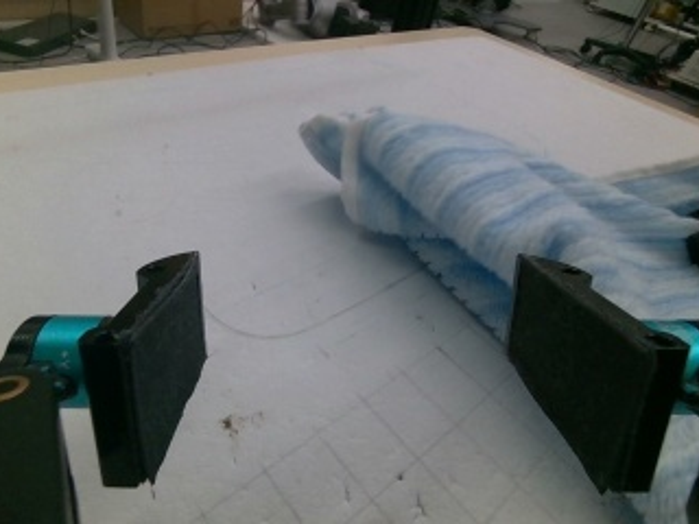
Estimate the camera's range to the folded towel near (503, 206).

18.8cm.

Estimate the camera's range to pixel (534, 243).

18.2cm.

Estimate the camera's range to pixel (12, 22).

185.1cm.

Estimate the camera's range to pixel (531, 293).

10.0cm.

Estimate the camera's range to pixel (247, 101).

30.6cm.

Estimate the camera's range to pixel (381, 197).

20.7cm.

What's the range from the camera to pixel (479, 236)?

18.2cm.

